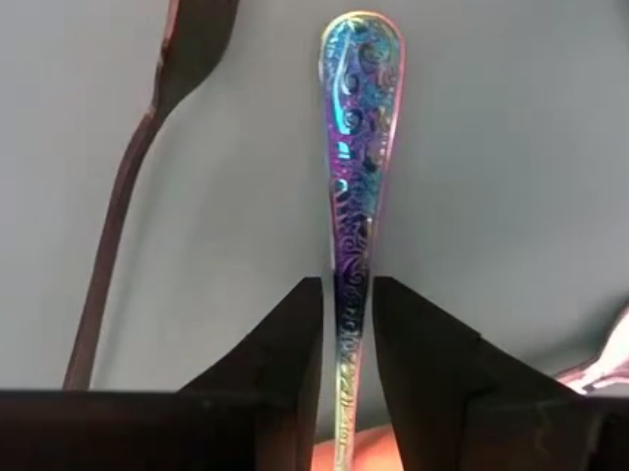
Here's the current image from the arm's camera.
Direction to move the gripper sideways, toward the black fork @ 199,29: left.
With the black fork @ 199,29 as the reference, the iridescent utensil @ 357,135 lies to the right in the picture.
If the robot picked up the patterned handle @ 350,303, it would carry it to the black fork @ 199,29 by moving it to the left in the frame.
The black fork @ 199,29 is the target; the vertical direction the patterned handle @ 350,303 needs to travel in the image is up.
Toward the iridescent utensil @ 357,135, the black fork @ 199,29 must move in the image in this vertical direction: down.
